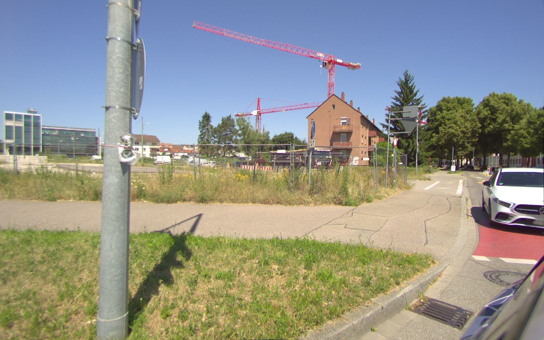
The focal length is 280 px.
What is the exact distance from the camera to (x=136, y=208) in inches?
323

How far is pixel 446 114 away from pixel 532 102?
15868 millimetres

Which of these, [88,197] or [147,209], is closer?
[147,209]

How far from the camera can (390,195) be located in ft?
38.0

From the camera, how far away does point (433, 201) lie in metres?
10.4

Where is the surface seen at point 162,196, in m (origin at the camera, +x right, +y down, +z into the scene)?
(-3.45, 0.92, 9.17)

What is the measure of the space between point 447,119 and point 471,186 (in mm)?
47583

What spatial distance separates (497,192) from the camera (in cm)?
722

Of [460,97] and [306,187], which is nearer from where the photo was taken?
[306,187]

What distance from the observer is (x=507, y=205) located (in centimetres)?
658

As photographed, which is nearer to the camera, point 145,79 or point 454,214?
point 145,79

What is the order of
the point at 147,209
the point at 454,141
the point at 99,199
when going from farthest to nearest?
the point at 454,141 → the point at 99,199 → the point at 147,209

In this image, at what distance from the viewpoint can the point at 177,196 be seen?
945 cm

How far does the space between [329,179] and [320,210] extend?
2.22 meters

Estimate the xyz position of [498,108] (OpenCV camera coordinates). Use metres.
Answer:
(49.79, -12.08, 60.95)

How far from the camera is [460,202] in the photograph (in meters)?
10.4

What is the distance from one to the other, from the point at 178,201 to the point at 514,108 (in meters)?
68.3

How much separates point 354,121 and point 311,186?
1617 inches

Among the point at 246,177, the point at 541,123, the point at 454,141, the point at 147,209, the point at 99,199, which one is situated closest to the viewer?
the point at 147,209

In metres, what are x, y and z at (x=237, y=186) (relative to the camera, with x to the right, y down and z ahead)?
(-1.06, 0.65, 9.60)

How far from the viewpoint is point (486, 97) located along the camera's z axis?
65.5 meters

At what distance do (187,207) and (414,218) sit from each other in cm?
641

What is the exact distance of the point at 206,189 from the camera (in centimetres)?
986
